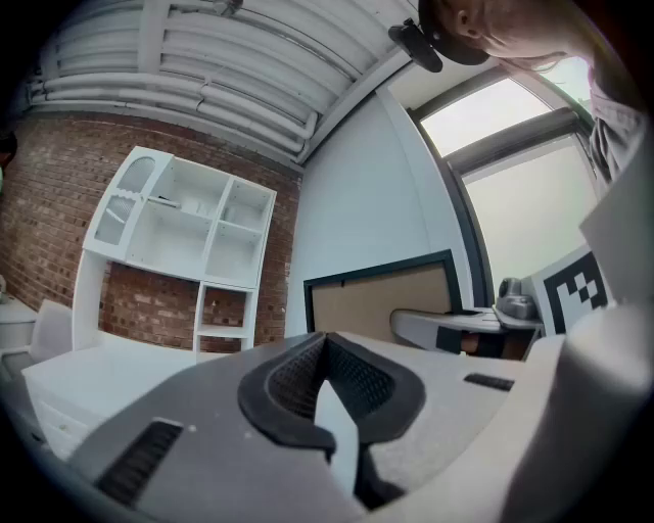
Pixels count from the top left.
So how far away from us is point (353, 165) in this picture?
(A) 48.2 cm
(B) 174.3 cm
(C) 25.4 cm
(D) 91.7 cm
(D)
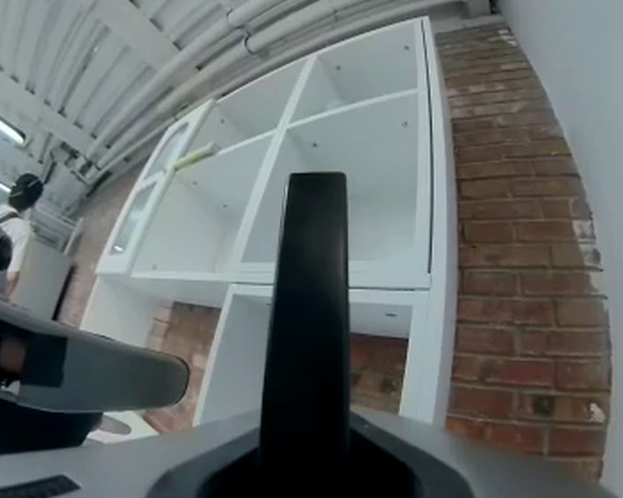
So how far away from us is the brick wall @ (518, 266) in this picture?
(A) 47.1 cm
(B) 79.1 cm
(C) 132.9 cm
(A)
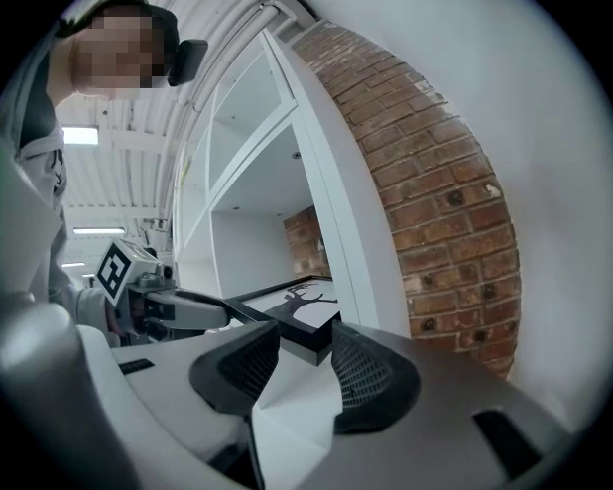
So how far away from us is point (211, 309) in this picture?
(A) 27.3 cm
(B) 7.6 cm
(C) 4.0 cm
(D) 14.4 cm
(D)
